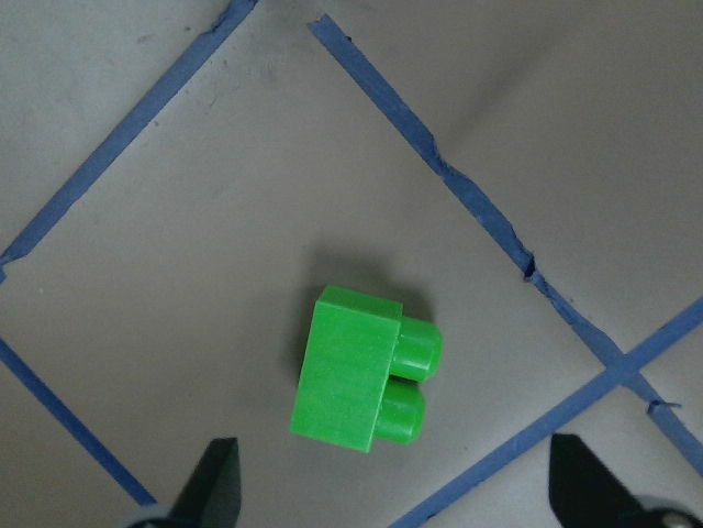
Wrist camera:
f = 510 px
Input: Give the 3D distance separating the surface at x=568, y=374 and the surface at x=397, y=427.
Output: 8.5cm
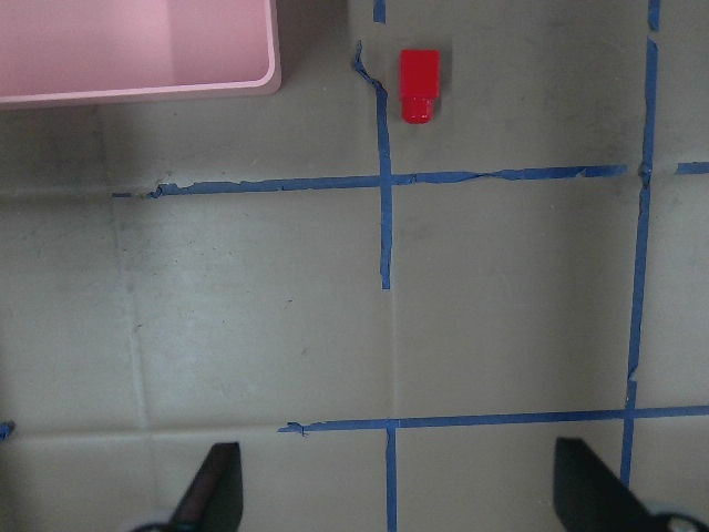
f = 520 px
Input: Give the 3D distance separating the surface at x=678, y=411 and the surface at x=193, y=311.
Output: 49.0cm
